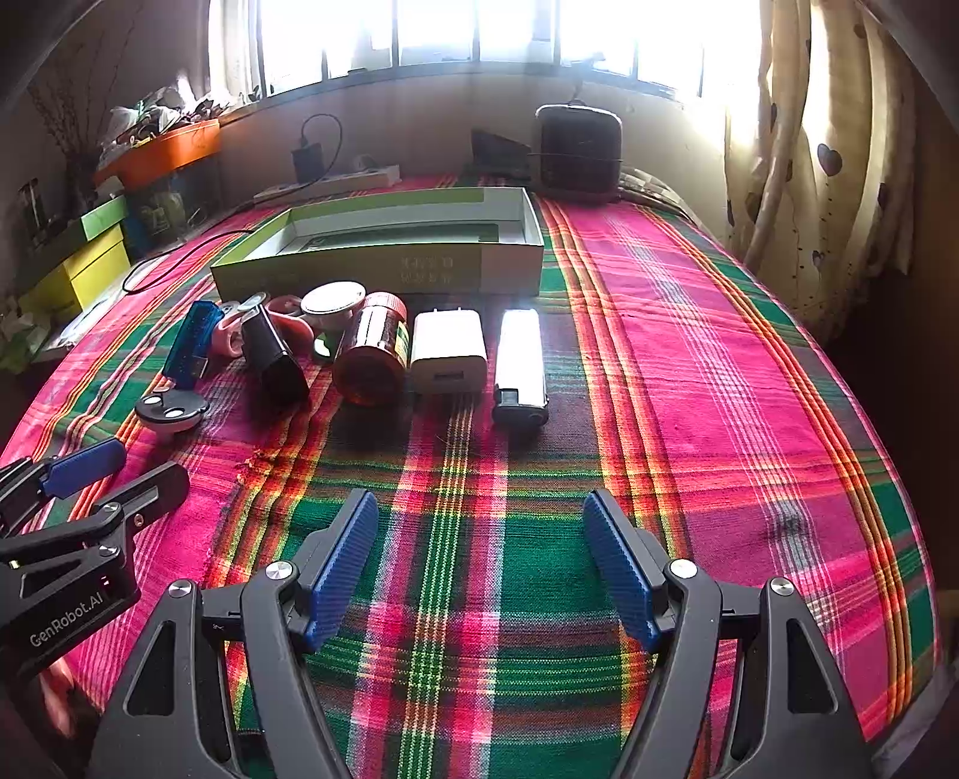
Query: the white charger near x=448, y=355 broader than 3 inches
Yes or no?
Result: No.
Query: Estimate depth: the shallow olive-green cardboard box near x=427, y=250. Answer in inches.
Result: Roughly 8 inches.
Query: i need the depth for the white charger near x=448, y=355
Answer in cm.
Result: Roughly 15 centimeters.
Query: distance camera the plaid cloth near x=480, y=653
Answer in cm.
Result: Roughly 9 centimeters.
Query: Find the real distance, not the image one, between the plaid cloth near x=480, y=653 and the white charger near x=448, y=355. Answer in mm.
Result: Roughly 112 millimeters.
